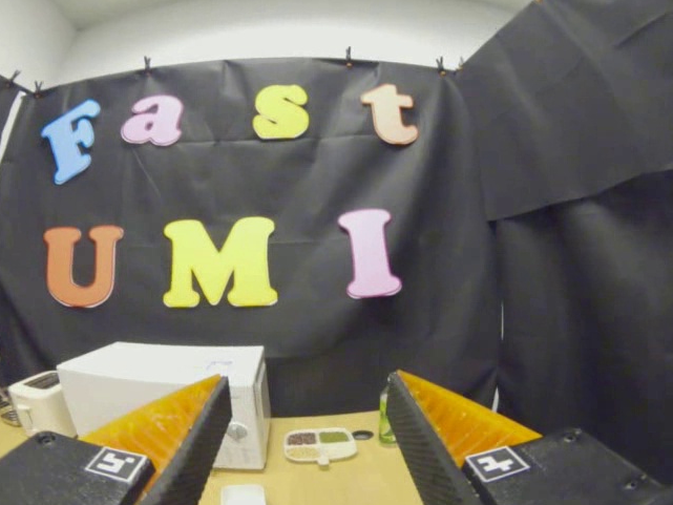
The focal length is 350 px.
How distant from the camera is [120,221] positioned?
87.4 centimetres

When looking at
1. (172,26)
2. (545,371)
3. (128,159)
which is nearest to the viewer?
(545,371)

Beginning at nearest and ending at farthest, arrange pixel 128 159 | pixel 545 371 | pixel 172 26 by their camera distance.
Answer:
pixel 545 371
pixel 128 159
pixel 172 26

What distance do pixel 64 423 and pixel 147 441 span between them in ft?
2.324

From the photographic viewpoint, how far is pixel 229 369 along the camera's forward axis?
590 mm

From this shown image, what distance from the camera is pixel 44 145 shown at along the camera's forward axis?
769 mm

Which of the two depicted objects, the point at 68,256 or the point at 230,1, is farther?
the point at 230,1

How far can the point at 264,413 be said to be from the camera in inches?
24.40

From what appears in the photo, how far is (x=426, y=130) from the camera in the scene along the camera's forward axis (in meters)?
1.021

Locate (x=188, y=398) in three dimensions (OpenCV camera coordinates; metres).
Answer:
(-0.060, 0.070, 0.117)

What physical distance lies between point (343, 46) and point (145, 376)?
1.382 meters

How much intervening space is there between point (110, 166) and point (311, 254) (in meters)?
0.751

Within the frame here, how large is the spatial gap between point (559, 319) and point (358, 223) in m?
0.646

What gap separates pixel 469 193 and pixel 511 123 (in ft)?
0.964

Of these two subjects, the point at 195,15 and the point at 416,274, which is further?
the point at 195,15

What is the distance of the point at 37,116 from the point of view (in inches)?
29.19

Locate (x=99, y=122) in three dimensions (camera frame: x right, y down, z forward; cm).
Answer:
(-81.8, -52.2, 86.6)

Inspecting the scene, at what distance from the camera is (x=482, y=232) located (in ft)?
3.176

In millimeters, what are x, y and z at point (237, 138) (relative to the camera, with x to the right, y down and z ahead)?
(-305, -412, 968)

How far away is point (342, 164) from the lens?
97.3 cm

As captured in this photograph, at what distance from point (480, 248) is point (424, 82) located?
2.370 feet

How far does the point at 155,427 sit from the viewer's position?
0.294 ft

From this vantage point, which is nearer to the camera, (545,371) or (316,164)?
(545,371)
